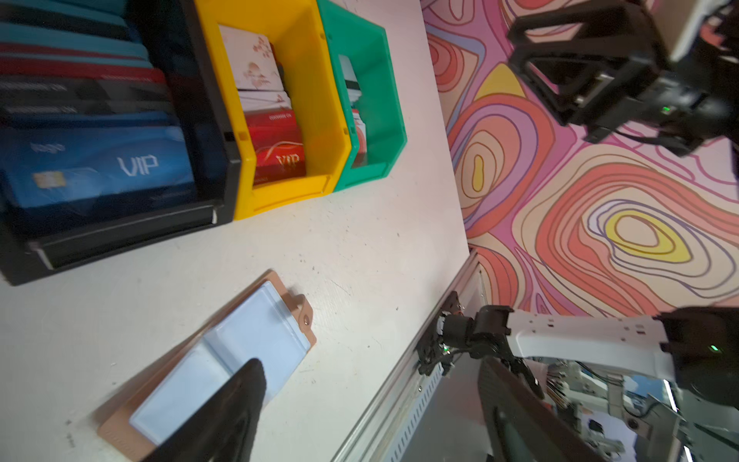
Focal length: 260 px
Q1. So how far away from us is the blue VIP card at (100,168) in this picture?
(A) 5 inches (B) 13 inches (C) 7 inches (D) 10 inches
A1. C

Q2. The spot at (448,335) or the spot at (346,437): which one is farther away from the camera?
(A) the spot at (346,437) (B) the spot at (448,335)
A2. B

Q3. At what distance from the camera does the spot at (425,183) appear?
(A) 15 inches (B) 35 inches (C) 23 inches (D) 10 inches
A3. C

